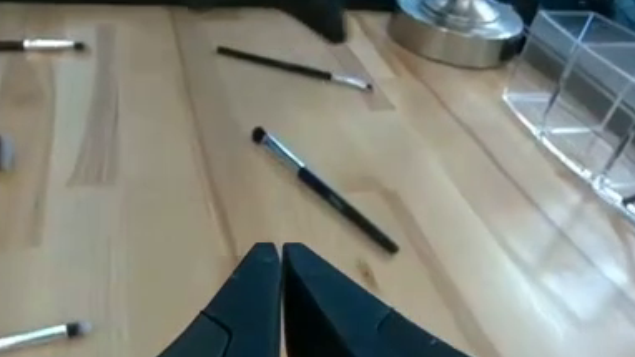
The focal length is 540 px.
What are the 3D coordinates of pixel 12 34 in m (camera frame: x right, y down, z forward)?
(-0.265, -0.126, 0.437)

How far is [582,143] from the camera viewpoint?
46.0 centimetres

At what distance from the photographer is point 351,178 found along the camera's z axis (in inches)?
14.49

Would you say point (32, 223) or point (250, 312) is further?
point (32, 223)

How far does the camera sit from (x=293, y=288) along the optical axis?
3.51 inches

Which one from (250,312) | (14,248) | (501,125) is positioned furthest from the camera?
(501,125)

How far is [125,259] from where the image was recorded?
27.4 centimetres

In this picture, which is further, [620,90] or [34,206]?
[620,90]

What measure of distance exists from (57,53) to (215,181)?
206 millimetres

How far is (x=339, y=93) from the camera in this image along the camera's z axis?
17.96 inches

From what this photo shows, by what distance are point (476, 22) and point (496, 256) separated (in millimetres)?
281

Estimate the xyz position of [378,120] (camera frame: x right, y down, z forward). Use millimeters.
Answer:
(45, -45, 433)

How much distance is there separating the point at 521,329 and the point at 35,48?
0.407 metres

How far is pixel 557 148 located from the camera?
446 millimetres

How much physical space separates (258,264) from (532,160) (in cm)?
37.6

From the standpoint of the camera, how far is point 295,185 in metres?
0.350

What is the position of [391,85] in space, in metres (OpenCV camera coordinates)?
(0.062, -0.081, 0.483)

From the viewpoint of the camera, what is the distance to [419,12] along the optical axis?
54.1 centimetres

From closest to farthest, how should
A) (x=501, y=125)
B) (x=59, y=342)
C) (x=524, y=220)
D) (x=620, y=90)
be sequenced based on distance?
1. (x=59, y=342)
2. (x=524, y=220)
3. (x=501, y=125)
4. (x=620, y=90)

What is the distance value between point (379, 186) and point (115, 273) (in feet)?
0.592

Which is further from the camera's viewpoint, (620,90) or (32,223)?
(620,90)

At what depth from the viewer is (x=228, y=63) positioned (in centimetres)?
46.2

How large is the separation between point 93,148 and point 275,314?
30.2 cm
